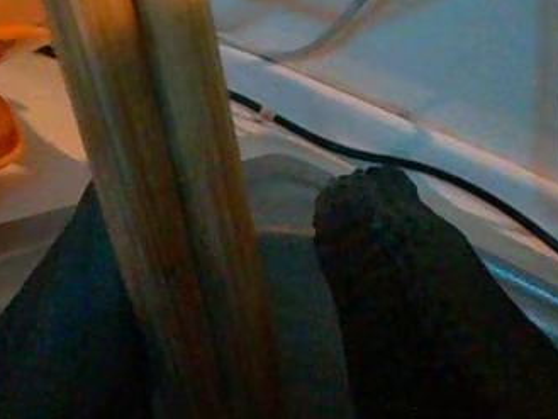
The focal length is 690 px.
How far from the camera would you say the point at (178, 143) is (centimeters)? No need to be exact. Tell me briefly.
The camera is separated from the point at (178, 143) by 7 cm.
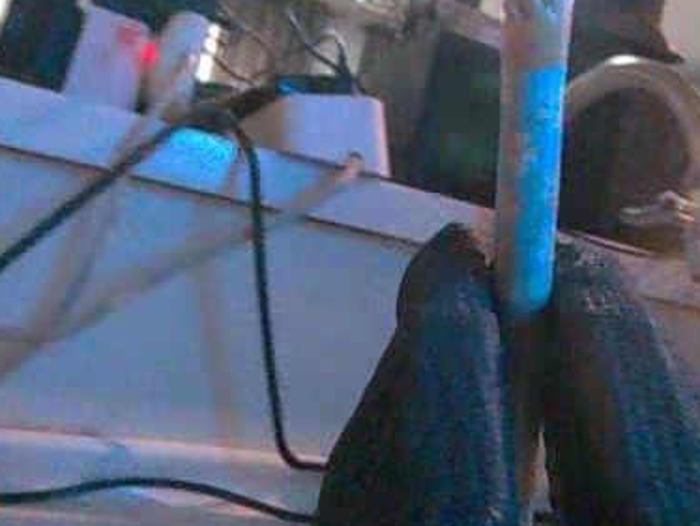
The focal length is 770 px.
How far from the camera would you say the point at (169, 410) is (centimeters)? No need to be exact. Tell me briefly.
The camera is separated from the point at (169, 410) by 50 cm.
